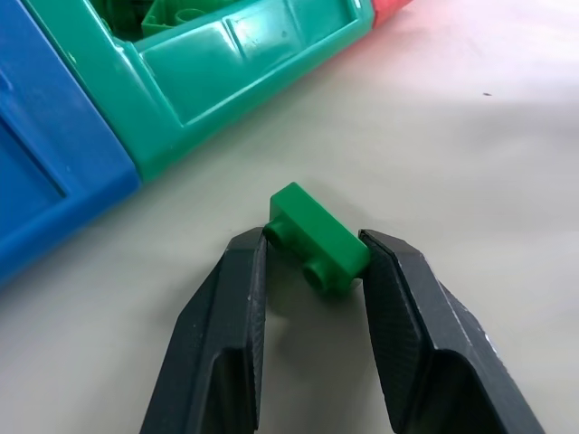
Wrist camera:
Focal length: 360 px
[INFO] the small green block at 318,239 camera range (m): 0.087
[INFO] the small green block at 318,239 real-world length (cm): 3.0
